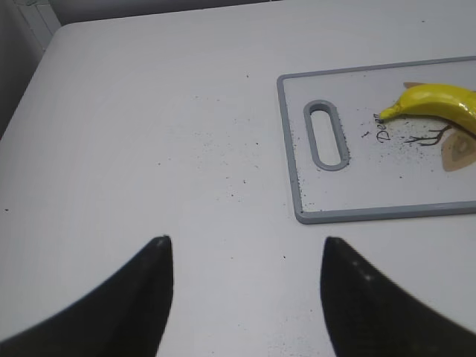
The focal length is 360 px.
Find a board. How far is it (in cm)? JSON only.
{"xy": [349, 201], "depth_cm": 37.1}
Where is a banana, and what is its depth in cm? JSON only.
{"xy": [435, 100], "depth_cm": 41.0}
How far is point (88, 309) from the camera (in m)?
0.076
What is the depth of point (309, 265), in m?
0.338
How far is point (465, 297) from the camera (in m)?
0.309
